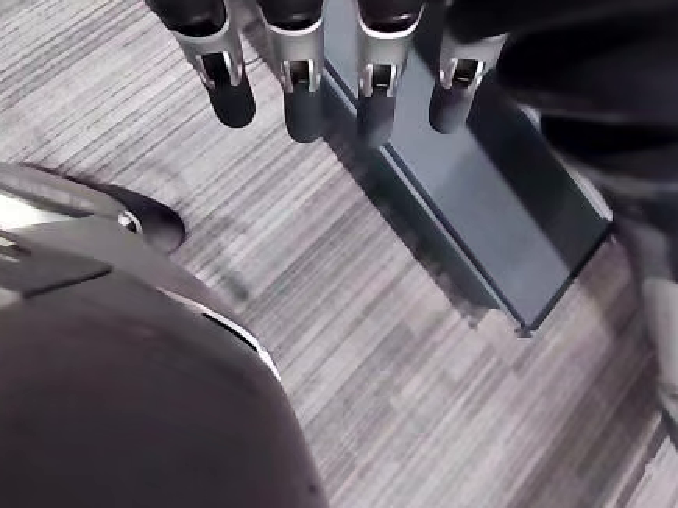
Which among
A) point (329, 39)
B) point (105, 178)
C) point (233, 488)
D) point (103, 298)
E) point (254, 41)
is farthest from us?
point (254, 41)

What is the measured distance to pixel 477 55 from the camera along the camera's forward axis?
117 mm

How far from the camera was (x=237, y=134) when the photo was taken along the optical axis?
58.2 cm

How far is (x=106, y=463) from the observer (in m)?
0.098

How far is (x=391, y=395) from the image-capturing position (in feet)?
2.154

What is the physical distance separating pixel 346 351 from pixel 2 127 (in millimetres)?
459

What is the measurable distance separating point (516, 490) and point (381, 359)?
0.313m

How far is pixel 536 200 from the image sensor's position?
0.566 metres

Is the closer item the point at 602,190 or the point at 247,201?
the point at 602,190

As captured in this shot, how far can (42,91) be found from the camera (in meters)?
0.509

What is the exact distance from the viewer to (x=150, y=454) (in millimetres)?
106

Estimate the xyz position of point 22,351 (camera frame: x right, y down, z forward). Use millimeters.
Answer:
(-75, 23, 117)

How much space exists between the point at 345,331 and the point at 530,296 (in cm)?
23.8

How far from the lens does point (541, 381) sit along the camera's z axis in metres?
0.742

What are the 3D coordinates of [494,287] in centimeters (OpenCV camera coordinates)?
(18.1, 3.9, 54.4)

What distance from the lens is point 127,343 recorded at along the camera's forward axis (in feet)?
0.451

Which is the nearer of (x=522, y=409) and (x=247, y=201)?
(x=247, y=201)

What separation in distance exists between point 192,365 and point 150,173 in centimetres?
45.7

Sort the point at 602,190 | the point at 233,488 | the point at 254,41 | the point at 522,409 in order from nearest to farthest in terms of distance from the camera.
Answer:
the point at 602,190, the point at 233,488, the point at 254,41, the point at 522,409

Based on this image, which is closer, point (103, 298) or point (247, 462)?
point (247, 462)

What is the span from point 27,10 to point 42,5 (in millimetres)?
16

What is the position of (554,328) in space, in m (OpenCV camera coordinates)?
(0.345, 0.118, 0.750)

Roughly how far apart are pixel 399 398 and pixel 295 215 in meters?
0.290
